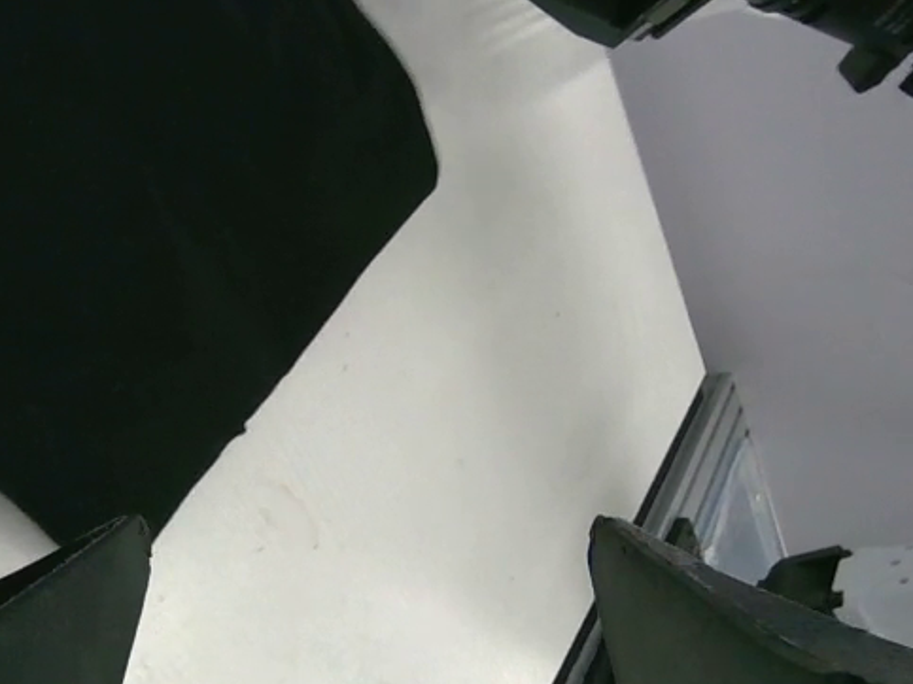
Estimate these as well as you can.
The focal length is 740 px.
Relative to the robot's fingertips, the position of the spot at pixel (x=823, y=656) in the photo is lower.
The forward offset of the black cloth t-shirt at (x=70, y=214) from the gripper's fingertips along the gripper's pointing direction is 13.7cm.
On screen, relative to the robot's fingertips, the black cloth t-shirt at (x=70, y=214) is higher.
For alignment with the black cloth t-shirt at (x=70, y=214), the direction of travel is left.
